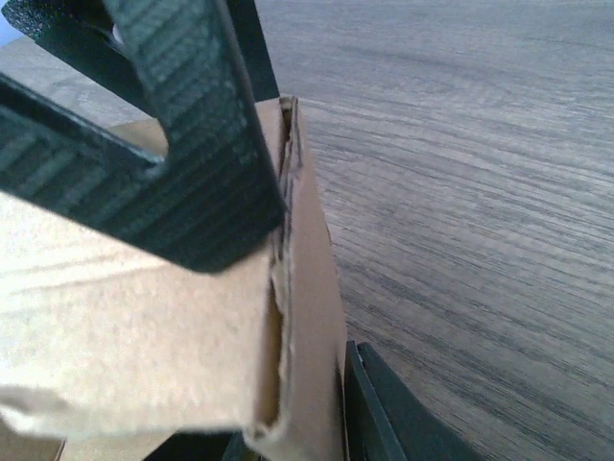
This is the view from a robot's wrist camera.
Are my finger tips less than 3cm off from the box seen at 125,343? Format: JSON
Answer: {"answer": false}
